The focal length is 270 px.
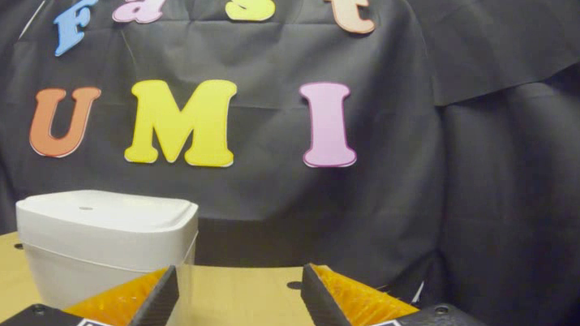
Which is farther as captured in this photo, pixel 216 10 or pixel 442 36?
pixel 216 10

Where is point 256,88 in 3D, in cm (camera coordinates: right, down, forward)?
(-9.9, -26.6, 77.4)

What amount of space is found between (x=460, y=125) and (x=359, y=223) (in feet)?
1.597

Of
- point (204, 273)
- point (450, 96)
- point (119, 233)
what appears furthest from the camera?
point (450, 96)

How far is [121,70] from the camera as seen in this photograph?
69.6cm

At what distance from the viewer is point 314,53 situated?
2.656ft

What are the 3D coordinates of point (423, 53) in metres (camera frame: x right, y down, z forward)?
(0.522, -0.450, 0.789)

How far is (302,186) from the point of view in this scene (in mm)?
752

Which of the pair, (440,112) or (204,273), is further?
(440,112)

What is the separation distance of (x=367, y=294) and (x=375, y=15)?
1051 millimetres

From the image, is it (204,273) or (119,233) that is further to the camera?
(204,273)

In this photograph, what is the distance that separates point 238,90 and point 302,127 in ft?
0.796

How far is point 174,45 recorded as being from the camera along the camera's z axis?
73.9 cm

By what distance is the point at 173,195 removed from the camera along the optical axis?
27.74 inches

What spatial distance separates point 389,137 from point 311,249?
475 mm

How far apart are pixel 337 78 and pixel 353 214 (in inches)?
19.50

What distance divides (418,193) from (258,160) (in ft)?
1.760

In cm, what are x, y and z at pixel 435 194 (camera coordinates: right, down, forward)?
(50.2, 12.1, 77.2)

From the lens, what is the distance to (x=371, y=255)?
2.556 ft

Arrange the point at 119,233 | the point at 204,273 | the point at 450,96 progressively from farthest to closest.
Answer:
the point at 450,96 > the point at 204,273 > the point at 119,233

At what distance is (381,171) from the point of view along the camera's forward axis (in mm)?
797

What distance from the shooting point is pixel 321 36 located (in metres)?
0.811

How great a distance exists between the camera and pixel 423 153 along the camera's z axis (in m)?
0.779
